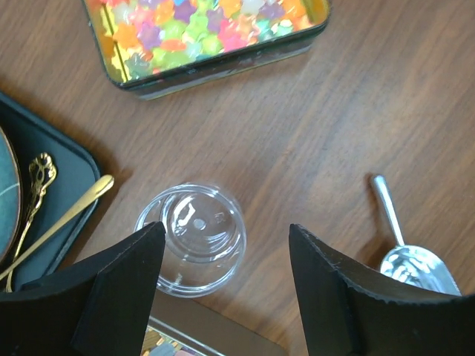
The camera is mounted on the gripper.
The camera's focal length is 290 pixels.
Question: L/R offset to the shiny metal scoop from the tips in inches? Format: JSON Count right as positive.
Answer: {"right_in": 6.2}

